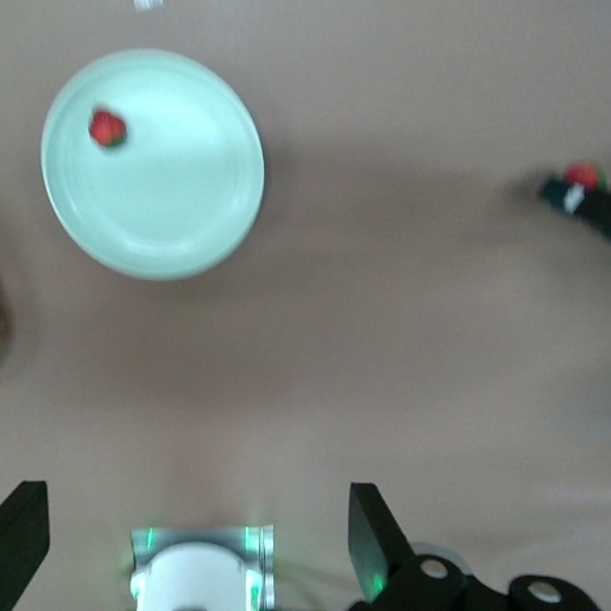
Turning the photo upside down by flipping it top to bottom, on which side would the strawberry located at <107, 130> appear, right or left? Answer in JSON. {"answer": "left"}
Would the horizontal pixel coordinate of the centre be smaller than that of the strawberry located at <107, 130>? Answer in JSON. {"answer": "no"}
